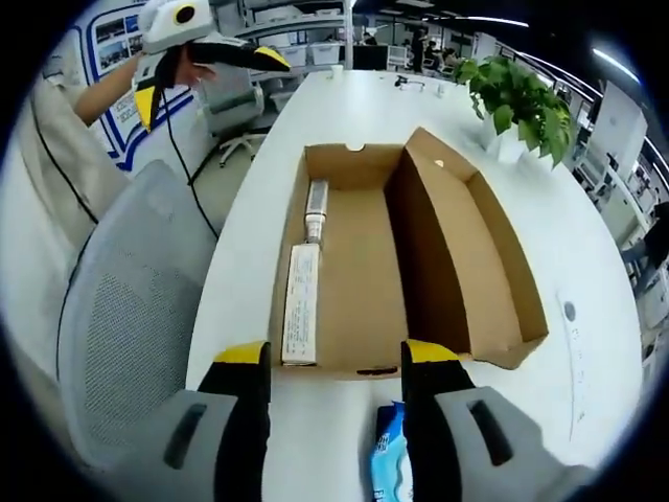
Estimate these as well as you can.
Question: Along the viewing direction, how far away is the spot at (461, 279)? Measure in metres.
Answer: Close to 0.169 m.

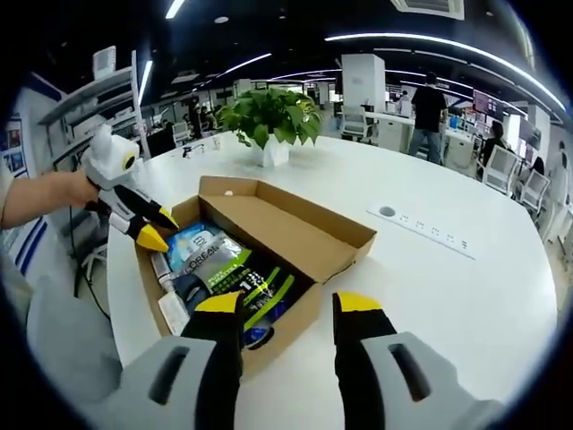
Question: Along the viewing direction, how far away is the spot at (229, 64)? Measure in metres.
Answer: Close to 4.331 m.

